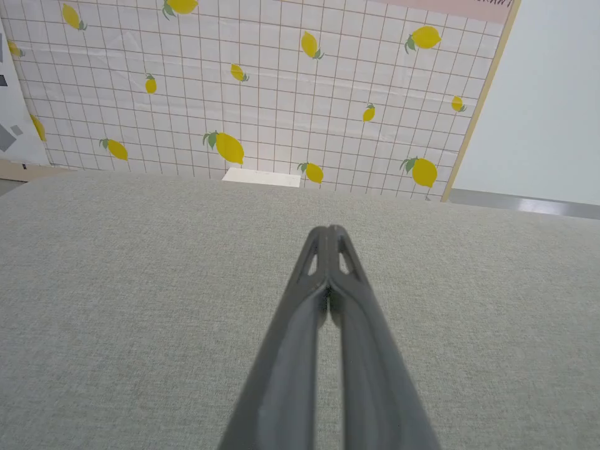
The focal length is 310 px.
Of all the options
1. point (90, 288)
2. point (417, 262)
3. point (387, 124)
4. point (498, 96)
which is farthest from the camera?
point (498, 96)

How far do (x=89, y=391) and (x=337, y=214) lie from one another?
0.913 ft

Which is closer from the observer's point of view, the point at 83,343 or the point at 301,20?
the point at 83,343

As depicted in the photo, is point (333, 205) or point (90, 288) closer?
point (90, 288)

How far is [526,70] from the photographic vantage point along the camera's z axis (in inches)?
34.99

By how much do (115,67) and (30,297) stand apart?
79.2 centimetres

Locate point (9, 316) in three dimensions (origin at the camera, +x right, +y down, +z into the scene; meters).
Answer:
(-0.215, 0.068, 0.229)

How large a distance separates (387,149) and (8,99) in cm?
111.2

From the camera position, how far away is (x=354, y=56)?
75.7 centimetres

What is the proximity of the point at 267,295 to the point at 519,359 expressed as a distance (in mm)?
201

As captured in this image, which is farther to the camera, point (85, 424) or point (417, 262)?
point (417, 262)

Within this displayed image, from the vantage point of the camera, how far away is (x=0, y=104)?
0.883 meters

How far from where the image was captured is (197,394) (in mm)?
193

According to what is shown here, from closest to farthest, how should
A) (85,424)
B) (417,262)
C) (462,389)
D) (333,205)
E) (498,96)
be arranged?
1. (85,424)
2. (462,389)
3. (417,262)
4. (333,205)
5. (498,96)

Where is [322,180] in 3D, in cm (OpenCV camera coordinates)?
(7.1, -13.9, 95.0)

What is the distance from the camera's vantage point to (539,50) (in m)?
0.855

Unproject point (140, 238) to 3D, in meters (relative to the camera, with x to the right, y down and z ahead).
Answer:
(-0.158, 0.013, 0.310)

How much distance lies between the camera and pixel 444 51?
73.5cm

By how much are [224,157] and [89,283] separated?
2.406 feet

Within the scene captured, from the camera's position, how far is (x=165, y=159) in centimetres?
96.1

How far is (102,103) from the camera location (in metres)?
0.869

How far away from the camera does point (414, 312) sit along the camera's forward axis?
0.253 meters

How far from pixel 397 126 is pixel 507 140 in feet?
1.583
